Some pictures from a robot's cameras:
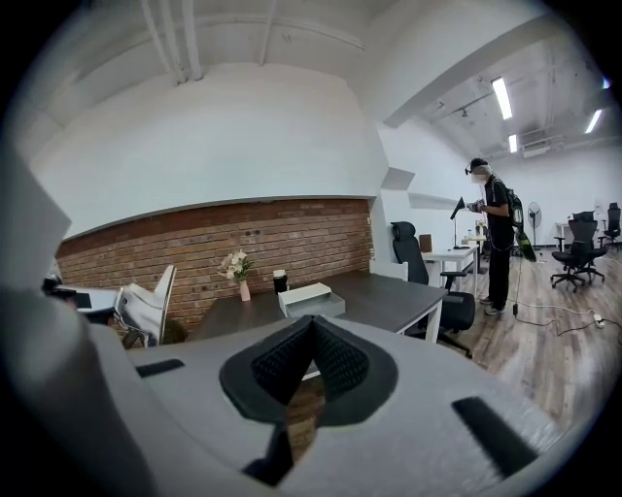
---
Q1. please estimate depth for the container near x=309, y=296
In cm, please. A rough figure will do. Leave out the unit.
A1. 67

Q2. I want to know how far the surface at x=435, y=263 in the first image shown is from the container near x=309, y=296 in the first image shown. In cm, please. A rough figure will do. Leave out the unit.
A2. 201

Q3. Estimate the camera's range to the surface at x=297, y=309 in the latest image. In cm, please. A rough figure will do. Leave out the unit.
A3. 64

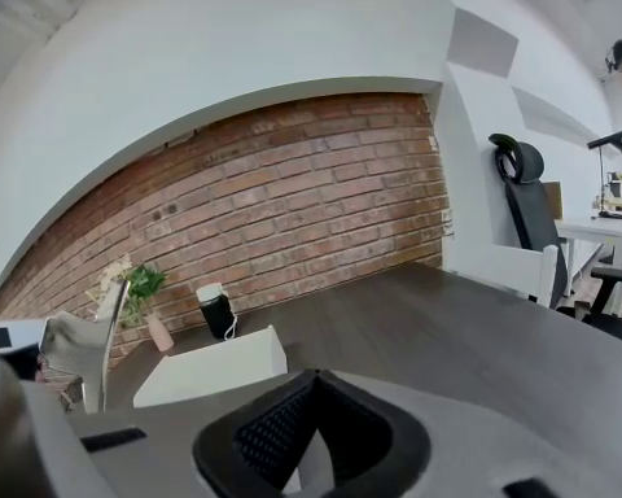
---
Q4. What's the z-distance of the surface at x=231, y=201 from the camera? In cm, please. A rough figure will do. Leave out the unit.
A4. 65

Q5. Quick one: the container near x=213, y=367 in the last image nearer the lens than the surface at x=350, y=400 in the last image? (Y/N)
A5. N.

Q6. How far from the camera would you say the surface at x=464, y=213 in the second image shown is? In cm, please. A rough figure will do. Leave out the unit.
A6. 65

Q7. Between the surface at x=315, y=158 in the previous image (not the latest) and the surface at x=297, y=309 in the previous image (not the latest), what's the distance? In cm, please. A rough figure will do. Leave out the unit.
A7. 108

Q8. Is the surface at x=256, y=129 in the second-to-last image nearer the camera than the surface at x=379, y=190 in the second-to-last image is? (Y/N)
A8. Y.

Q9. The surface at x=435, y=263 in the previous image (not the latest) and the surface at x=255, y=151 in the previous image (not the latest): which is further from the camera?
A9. surface at x=435, y=263 in the previous image (not the latest)

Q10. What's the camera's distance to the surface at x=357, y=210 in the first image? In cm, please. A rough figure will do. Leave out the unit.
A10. 135

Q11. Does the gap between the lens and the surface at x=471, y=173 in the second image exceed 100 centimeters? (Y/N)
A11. N.

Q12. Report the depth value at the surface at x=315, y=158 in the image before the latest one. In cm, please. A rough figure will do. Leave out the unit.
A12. 107

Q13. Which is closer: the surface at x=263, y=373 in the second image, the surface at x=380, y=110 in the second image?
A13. surface at x=263, y=373 in the second image

